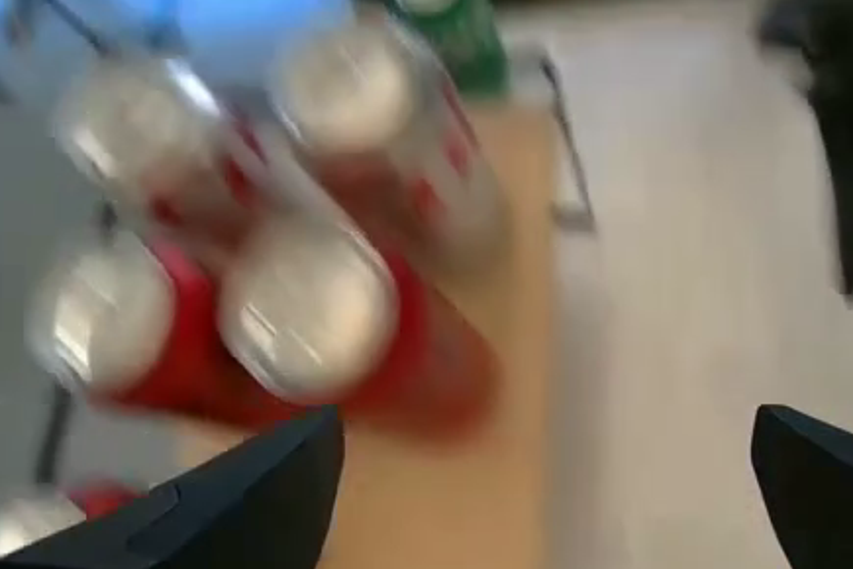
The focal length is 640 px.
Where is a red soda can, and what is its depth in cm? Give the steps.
Location: (124, 340)
Opposite edges: (151, 409), (185, 254)
Size in the image = √((185 - 151)² + (409 - 254)²) = 159 px
Physical size ≈ 5.5 cm
Depth = focal length × physical size / size in the image = 640 × 5.5 / 159 = 22.1 cm
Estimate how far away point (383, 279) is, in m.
0.188
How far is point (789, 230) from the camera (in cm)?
42.6
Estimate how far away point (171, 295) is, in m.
0.210
